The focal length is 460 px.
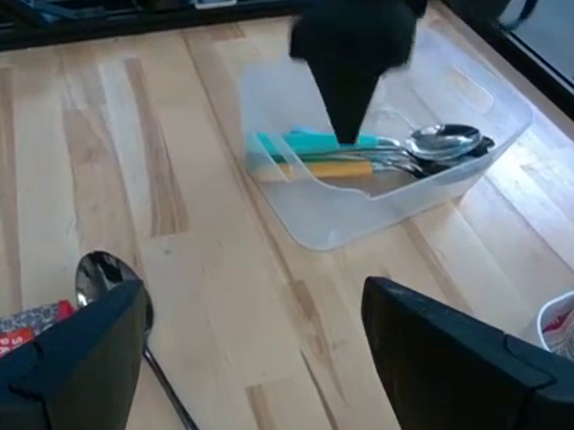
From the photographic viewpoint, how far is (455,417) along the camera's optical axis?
0.251 ft

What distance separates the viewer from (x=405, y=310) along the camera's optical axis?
90 mm

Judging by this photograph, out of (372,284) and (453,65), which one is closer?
(372,284)

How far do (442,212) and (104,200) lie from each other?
28.2cm

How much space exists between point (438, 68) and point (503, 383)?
1.728ft

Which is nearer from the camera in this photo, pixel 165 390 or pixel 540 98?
pixel 165 390

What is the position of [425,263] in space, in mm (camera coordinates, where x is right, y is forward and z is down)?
(105, 374, 38)

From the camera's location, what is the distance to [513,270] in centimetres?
38.3

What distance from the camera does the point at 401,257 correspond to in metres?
0.373

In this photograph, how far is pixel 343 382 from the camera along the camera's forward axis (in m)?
0.303

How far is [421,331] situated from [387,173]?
1.131 ft

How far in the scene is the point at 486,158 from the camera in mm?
387

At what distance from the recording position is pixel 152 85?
1.508 feet

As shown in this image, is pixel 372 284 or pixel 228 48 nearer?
pixel 372 284

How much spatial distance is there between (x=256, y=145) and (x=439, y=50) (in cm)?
30.2

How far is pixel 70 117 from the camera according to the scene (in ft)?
1.363

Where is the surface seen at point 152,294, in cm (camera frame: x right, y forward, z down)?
(-9.6, 31.8, 5.7)
